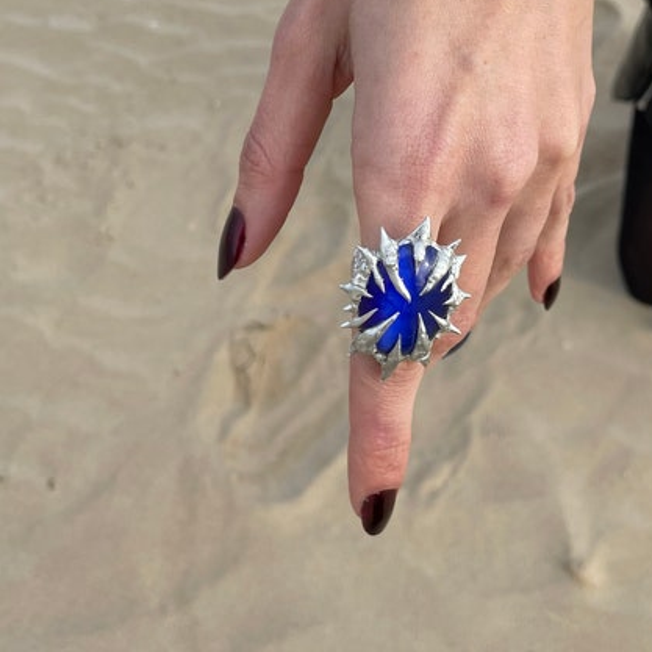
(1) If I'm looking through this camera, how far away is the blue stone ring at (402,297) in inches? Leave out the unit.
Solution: 12.2
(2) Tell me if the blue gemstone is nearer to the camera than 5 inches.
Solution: No
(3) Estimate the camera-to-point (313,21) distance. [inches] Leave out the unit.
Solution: 12.1
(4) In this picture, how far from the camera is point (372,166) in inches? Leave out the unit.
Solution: 11.6
